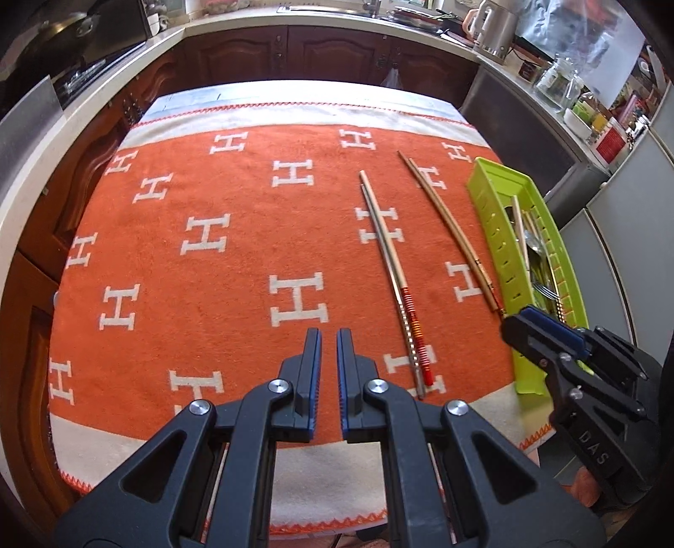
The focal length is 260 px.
Give me the range from the camera to the spot at <314, 204>. I need it in cm.

26.5

Need depth of the lime-green plastic tray at <497, 235> from the camera. I need it in cm.

25.4

depth of the spot at <402, 337>
I need it in cm.

20.9

Can you tell if the spot at <363, 376> is more than 10 cm away from the camera?

no

Estimate the distance that separates the lime-green plastic tray at <497, 235> and the spot at <166, 120>. I need it in cm.

52.1

What's the distance from my viewpoint to the spot at <310, 85>? I need it in cm.

42.0

Estimate the camera's range to the spot at <166, 120>. I need it in cm.

32.5

